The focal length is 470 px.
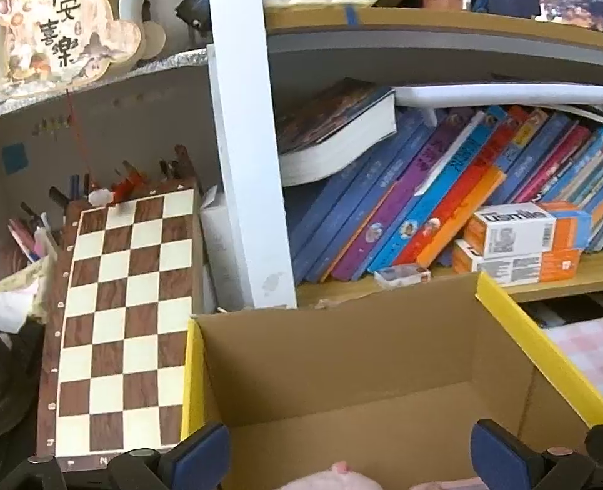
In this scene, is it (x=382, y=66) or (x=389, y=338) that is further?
(x=382, y=66)

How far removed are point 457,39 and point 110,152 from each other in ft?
1.583

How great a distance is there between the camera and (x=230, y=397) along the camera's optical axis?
36.7 centimetres

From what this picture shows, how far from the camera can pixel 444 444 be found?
338 mm

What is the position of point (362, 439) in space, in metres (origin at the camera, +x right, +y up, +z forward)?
(0.049, -0.159, 0.357)

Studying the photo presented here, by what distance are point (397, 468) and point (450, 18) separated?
373mm

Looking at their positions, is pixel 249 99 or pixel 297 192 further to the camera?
pixel 297 192

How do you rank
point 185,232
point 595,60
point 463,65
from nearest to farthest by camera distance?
point 185,232 < point 595,60 < point 463,65

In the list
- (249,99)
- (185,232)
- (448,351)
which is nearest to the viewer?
(249,99)

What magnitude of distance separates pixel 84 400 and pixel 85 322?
0.071 metres

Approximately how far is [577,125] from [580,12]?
139mm

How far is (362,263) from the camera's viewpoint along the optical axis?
0.510m

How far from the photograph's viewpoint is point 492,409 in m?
0.351

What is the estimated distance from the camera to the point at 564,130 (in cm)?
46.9

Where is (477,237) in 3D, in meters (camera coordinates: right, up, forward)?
(0.184, 0.011, 0.469)

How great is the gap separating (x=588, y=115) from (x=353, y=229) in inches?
12.49

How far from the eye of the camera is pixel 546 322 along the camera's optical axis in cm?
58.7

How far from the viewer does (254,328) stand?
1.135ft

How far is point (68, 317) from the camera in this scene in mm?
377

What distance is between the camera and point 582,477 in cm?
7.1

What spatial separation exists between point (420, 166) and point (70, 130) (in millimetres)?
494

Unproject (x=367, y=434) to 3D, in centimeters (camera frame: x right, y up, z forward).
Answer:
(5.3, -15.6, 36.0)

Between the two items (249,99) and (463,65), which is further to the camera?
(463,65)
